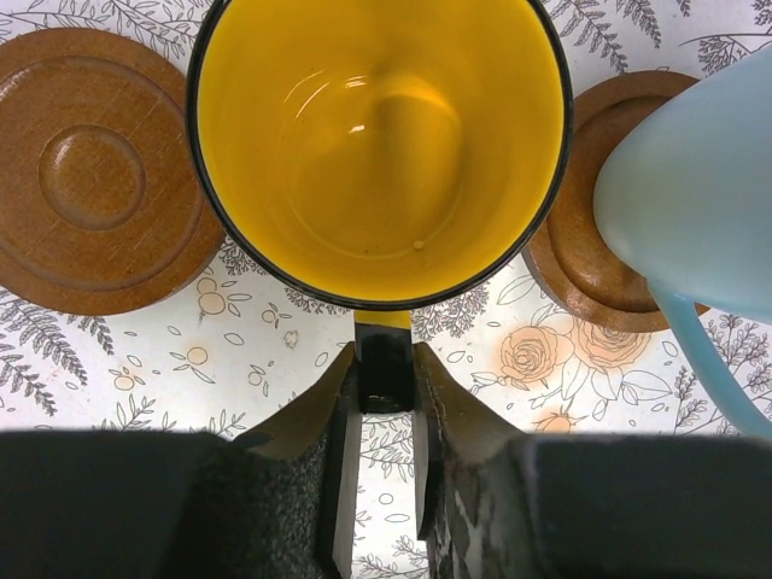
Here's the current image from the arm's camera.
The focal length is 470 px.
The lateral shift required before the jaws line up with the pale cup seen at (700, 181) is 0.085 m to the right.
To bring the tool in line with the bare coaster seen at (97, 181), nudge it left.
The pale cup seen at (700, 181) is at a depth of 0.127 m.
Measured left/right from the fingertips, the yellow cup seen at (380, 145) sits 0.003 m to the left.
